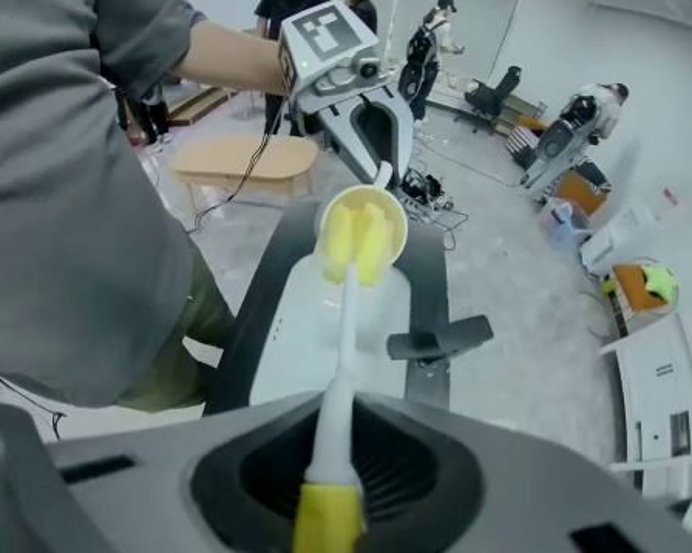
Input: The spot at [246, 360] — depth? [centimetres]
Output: 45.3 cm
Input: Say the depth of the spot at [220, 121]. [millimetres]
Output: 2590 mm
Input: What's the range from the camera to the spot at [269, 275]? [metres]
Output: 0.572 m
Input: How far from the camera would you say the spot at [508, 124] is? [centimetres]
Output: 307.0 cm
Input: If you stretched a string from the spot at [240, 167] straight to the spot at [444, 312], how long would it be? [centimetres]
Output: 138.6 cm
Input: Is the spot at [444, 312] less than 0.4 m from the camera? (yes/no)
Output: No
